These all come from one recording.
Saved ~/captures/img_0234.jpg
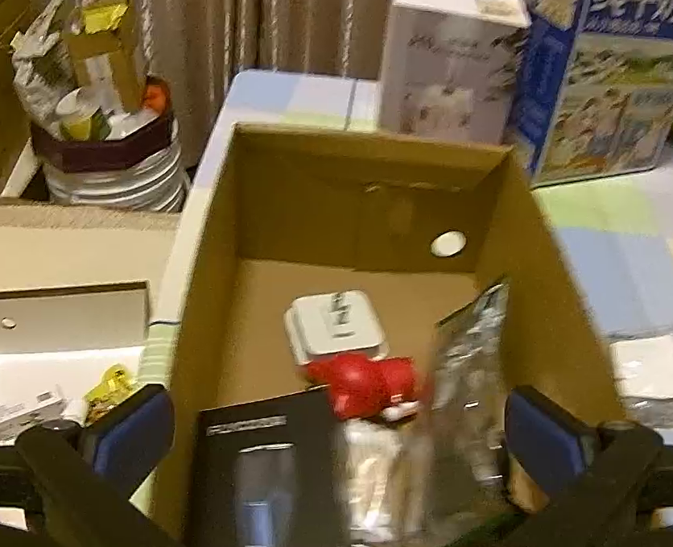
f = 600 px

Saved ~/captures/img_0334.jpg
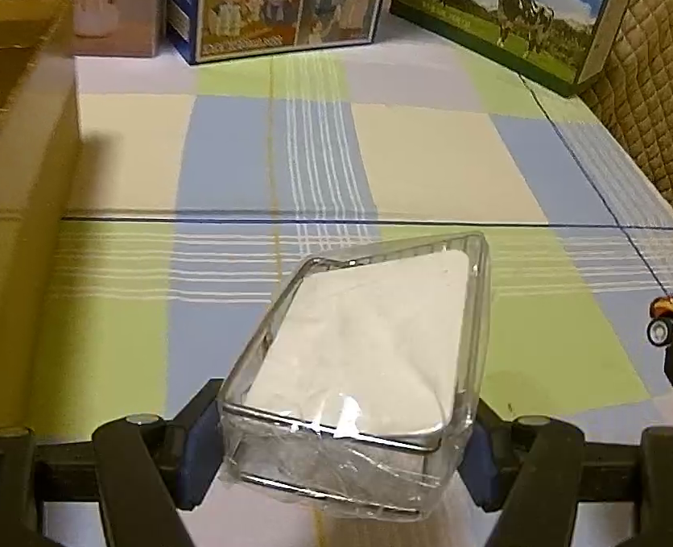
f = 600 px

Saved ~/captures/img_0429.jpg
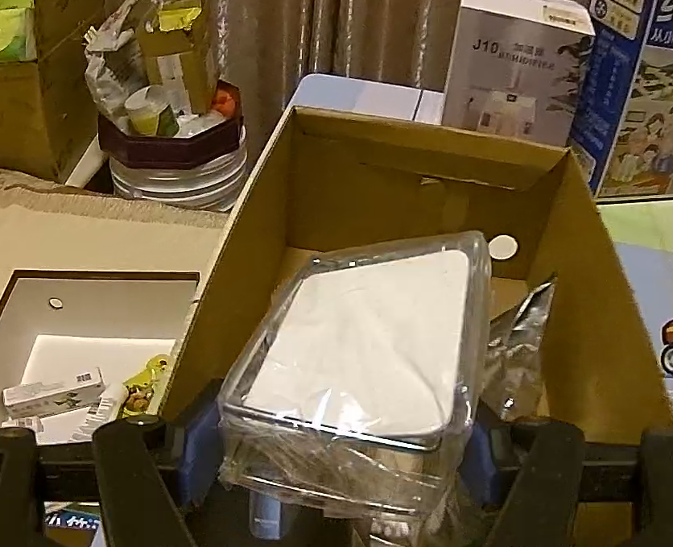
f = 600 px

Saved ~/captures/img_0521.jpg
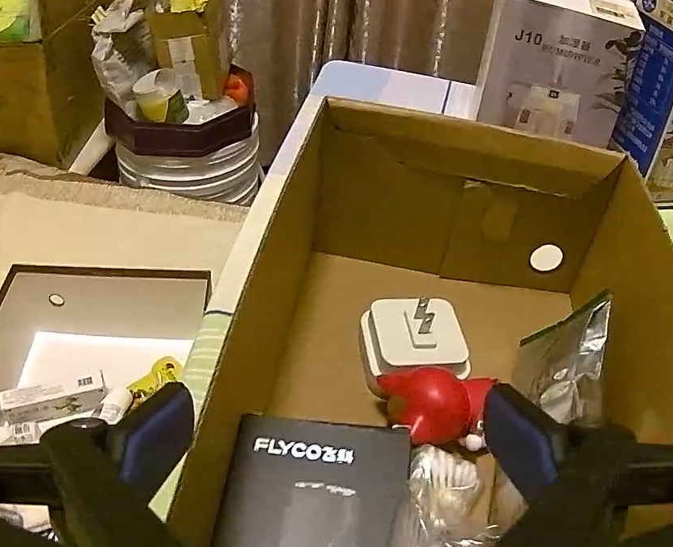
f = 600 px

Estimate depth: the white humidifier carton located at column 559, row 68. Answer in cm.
49.2 cm.

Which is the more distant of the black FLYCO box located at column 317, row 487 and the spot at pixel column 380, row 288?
The spot at pixel column 380, row 288.

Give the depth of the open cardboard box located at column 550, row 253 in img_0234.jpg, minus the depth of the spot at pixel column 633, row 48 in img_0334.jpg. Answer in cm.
-42.7 cm.

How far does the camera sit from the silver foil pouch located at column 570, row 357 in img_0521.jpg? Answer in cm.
30.5 cm.

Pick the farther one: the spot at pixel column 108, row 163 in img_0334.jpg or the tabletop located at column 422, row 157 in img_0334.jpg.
The tabletop located at column 422, row 157 in img_0334.jpg.

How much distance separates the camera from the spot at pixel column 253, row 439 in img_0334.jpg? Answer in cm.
12.3 cm.

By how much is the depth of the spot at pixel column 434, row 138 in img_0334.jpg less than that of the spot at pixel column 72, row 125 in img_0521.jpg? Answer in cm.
52.6 cm.

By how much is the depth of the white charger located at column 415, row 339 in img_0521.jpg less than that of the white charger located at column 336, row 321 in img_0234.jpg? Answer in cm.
6.1 cm.

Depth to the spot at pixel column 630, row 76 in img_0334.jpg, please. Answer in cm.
81.9 cm.

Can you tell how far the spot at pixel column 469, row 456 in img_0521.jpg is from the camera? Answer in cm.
32.5 cm.

